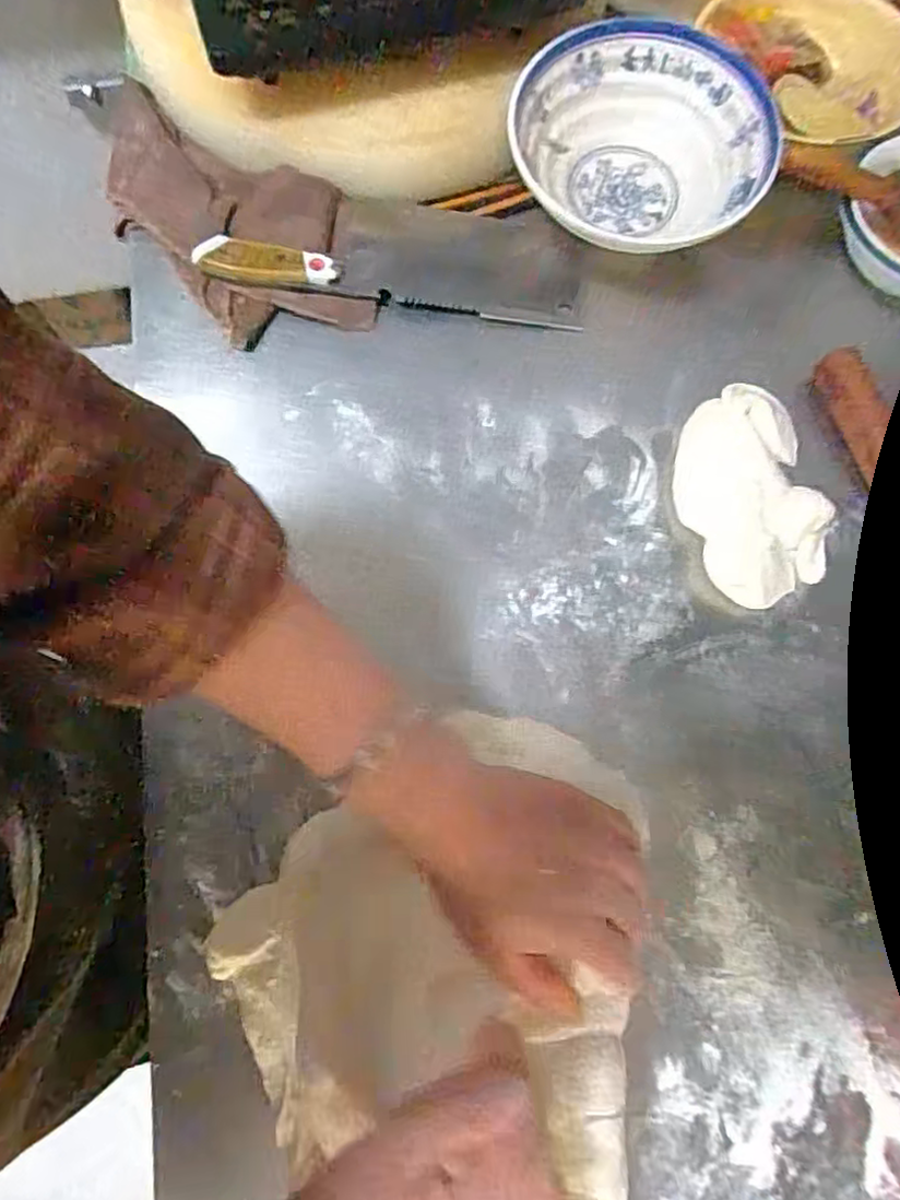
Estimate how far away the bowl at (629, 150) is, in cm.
55.9
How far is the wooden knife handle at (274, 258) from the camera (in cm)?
55.0
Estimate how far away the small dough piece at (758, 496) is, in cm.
50.6
